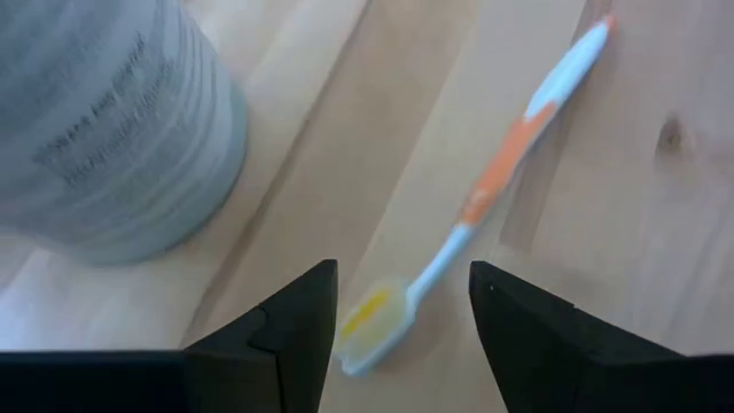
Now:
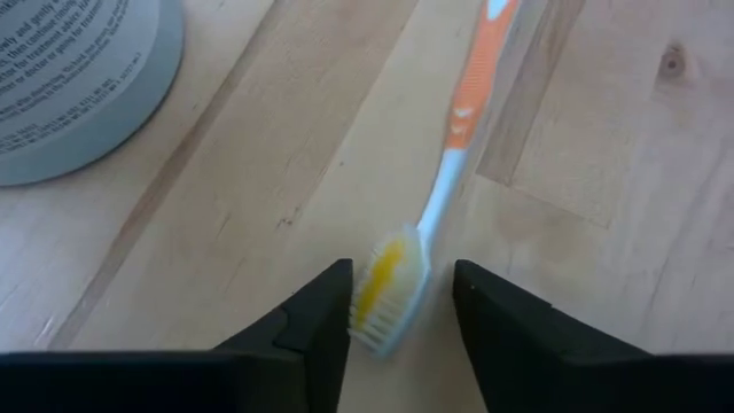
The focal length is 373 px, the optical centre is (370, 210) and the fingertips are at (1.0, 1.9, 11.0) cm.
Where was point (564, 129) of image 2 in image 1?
[575, 203]
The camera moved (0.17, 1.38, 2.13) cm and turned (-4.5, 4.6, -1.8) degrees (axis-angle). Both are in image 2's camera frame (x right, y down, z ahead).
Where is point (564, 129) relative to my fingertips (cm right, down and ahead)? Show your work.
In image 1: (575, 203)
Lens distortion: small
Corrected for the turn = (575, 203) rotated by (4.5, -4.6, 1.8) degrees = (539, 180)
Parallax in y = 180 - 129 = 51 px
Pixels from centre = 180 - 210 = -30 px
Depth = (focal length · move down - pixels from centre · move ahead) / parallax = (373 · 1.38 - (-30) · 2.13) / 51 = (514.74 - (-63.9)) / 51 = 578.64 / 51 = 11.3 cm
Right of the camera = (x - centre x) · depth / focal length = (564 - 370) · 11.3 / 373 = 5.9 cm
Down from the camera = (y - centre y) · depth / focal length = (129 - 210) · 11.3 / 373 = -2.5 cm
From the fingertips = (right, down, depth) - fingertips = (5.9, -2.5, 11.3) - (1.0, 1.9, 11.0) = (4.9, -4.4, 0.3) cm
Between the fingers? no
